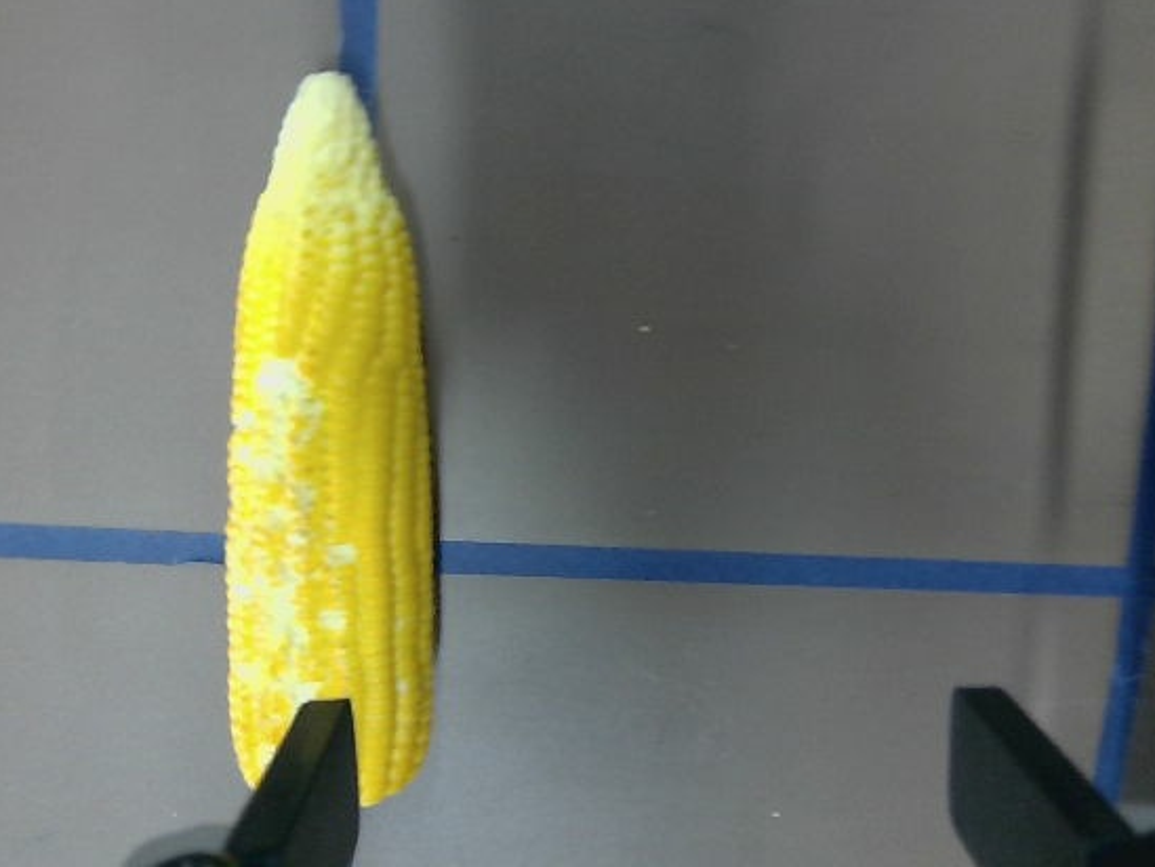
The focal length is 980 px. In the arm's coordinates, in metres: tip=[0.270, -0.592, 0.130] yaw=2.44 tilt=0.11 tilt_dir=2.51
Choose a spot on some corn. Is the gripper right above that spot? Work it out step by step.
Corn: pixel (327, 451)
Going straight down, the gripper lands at: (568, 515)
Gap right in the image ≈ -0.061 m
Gap up in the image ≈ 0.031 m
Image right, in the arm's axes = (cos(yaw), sin(yaw)) = (cos(2.44), sin(2.44)) = (-0.764, 0.645)
Image up, in the arm's axes = (-sin(yaw), cos(yaw)) = (-0.645, -0.764)
Move = gap right × image right + gap up × image up = -0.061 × (-0.764, 0.645) + 0.031 × (-0.645, -0.764) = (0.027, -0.063) m
Goal = tip + move = (0.270, -0.592) + (0.027, -0.063) = (0.297, -0.655) m
Length of the move = √(0.027² + (-0.063)²) = 0.069 m
Lined up (within 0.02 m)? 0.069 ≥ 0.02, so no
